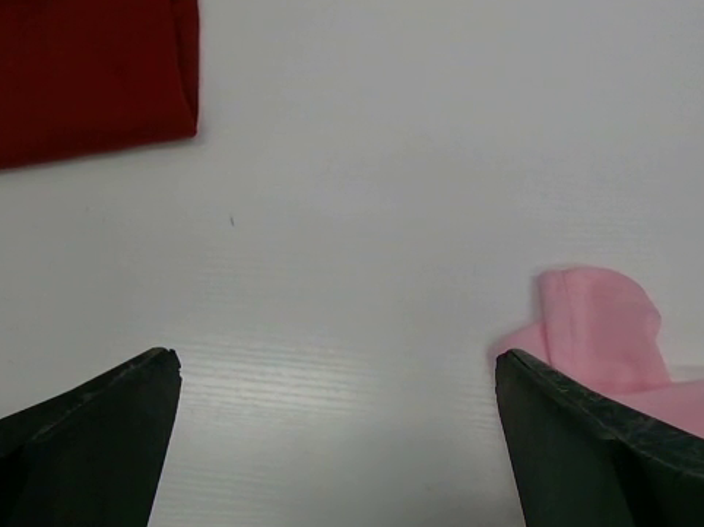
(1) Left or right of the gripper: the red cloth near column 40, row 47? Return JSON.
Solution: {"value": "left"}
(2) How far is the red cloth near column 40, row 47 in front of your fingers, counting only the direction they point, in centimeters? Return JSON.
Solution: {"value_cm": 26.9}
